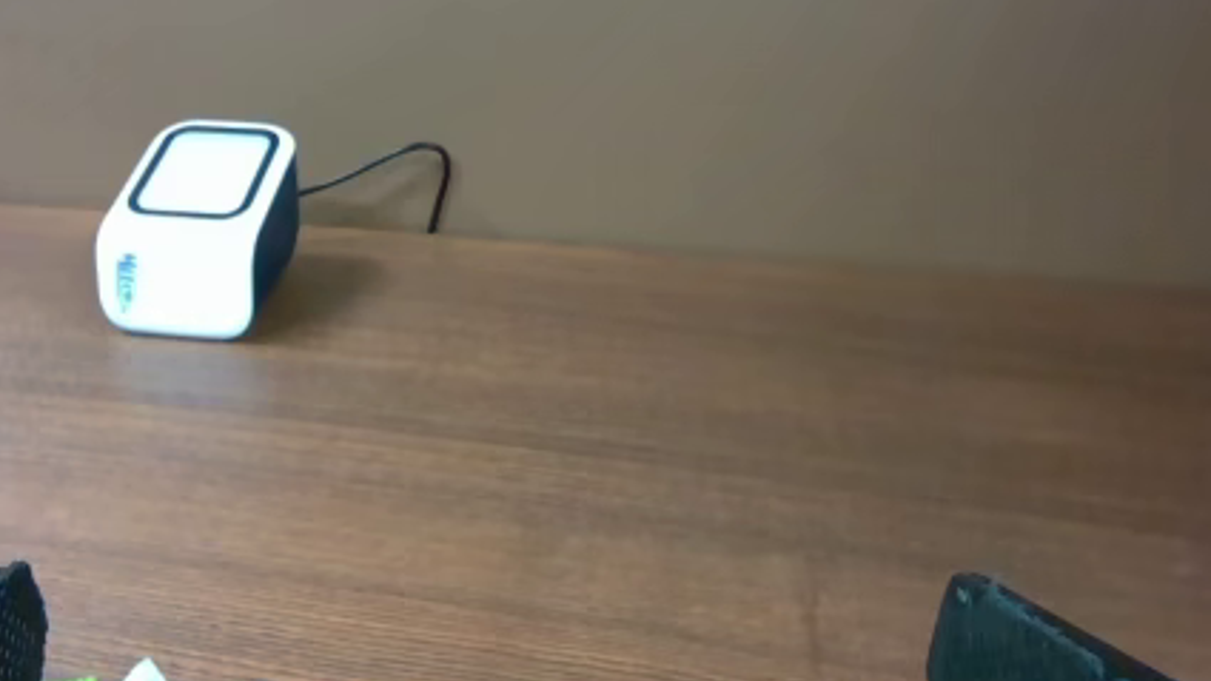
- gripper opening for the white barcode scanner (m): 0.106
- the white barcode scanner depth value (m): 0.491
